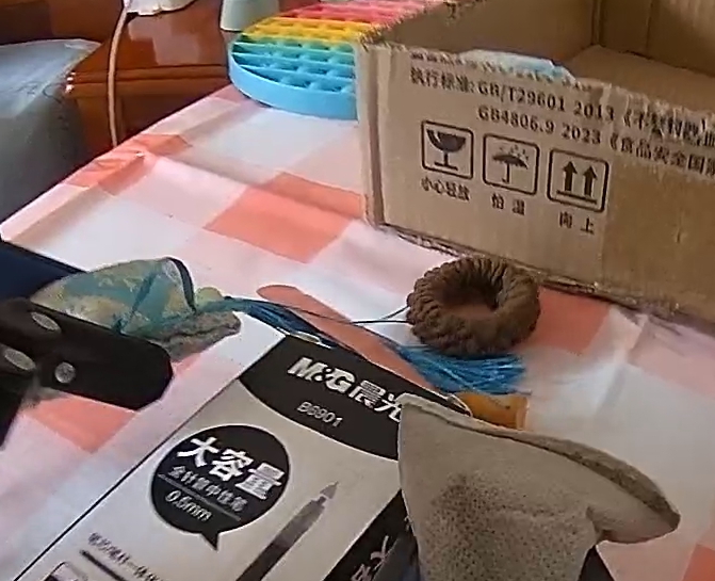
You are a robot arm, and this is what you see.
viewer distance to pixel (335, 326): 252 millimetres.
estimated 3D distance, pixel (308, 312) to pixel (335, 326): 15 millimetres.
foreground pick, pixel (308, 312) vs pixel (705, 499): Pixel (705, 499).
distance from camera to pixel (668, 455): 214 millimetres.
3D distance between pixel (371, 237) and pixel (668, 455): 151 millimetres.
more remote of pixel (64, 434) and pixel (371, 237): Pixel (371, 237).
